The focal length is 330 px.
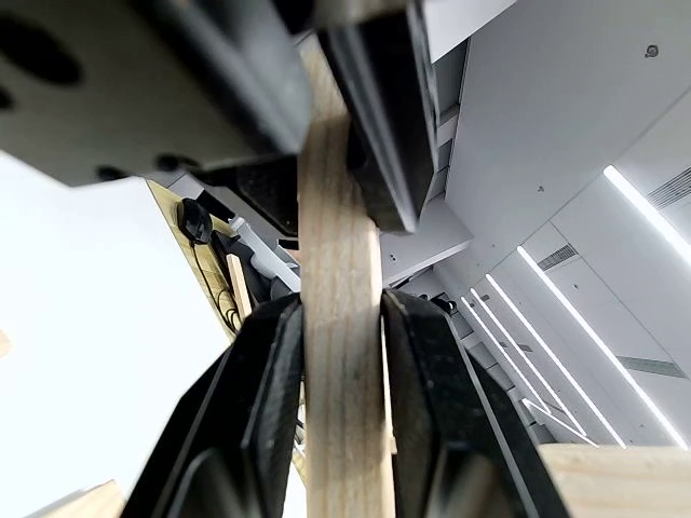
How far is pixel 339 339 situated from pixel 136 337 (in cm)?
30.2

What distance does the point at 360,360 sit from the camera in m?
0.084

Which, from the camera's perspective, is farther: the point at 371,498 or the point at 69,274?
the point at 69,274

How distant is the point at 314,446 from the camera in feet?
0.285

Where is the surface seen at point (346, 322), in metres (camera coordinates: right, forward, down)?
(0.000, 0.086, 0.012)

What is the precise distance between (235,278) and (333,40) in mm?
529

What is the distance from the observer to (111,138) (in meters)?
0.051

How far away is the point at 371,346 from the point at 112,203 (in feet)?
1.489

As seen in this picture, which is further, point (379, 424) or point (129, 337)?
point (129, 337)

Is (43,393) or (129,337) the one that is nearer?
(43,393)

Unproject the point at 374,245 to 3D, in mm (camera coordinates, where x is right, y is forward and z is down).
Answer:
(8, 92, -9)

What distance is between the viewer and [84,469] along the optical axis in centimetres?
20.6

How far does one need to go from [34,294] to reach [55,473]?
0.135 meters

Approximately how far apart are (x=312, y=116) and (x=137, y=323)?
0.313m

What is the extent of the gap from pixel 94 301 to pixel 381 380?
12.35 inches

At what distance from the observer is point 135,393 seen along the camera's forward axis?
0.898ft

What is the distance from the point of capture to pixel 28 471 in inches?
7.08

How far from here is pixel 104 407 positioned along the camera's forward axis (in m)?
0.243

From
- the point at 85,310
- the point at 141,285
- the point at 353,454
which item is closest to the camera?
the point at 353,454

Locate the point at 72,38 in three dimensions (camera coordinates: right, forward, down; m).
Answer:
(-0.031, 0.037, -0.028)

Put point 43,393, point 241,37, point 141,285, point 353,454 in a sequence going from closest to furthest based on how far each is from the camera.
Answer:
point 241,37, point 353,454, point 43,393, point 141,285

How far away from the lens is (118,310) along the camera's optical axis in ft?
1.024

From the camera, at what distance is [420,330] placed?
7.1 cm
